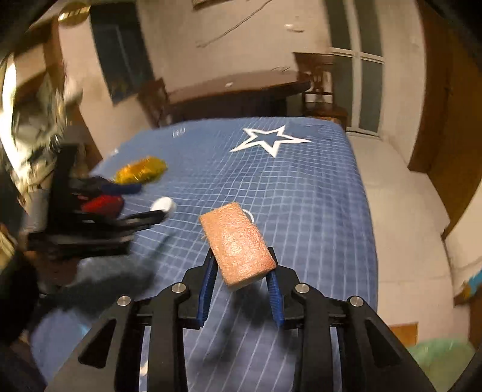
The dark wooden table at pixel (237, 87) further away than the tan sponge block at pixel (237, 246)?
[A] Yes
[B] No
A
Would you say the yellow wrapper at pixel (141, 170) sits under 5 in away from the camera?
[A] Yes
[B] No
B
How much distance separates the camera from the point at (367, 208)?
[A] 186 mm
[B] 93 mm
A
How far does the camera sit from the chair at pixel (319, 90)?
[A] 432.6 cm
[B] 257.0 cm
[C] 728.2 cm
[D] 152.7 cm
D
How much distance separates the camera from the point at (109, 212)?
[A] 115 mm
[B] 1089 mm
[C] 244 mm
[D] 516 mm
C
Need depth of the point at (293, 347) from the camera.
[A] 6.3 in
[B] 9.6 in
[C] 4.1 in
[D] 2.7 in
C
